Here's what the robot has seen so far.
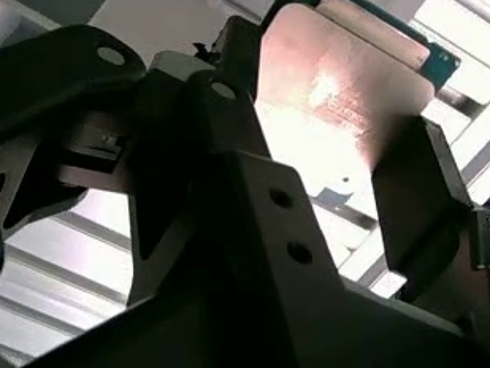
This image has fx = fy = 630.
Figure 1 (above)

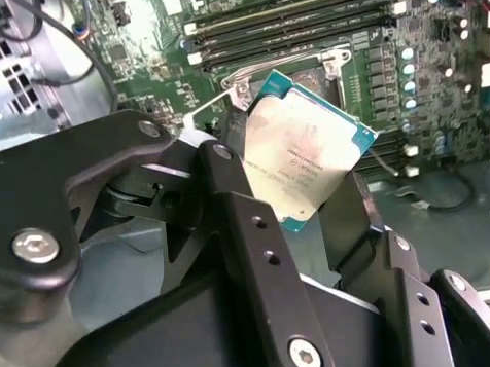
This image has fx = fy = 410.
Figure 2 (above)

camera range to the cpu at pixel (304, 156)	15cm
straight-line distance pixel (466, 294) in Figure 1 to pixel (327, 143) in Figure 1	6cm
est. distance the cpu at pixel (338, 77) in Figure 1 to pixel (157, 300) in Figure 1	8cm
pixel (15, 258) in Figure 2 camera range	6cm
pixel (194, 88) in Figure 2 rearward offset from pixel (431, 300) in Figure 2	24cm
